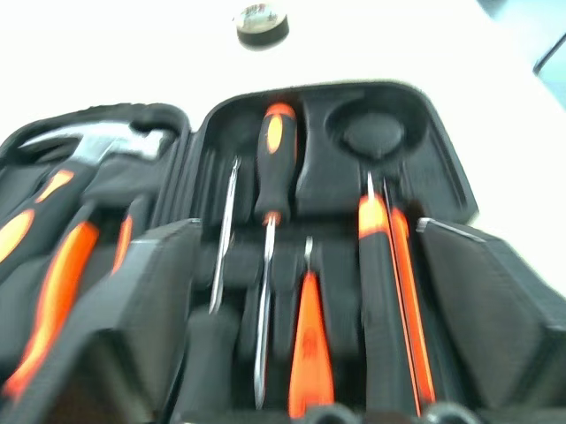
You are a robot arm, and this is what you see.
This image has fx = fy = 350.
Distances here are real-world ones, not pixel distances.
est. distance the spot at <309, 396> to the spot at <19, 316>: 0.15m
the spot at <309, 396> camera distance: 0.13m
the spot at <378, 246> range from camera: 0.16m
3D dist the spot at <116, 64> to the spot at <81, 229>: 0.21m
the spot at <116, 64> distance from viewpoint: 0.34m
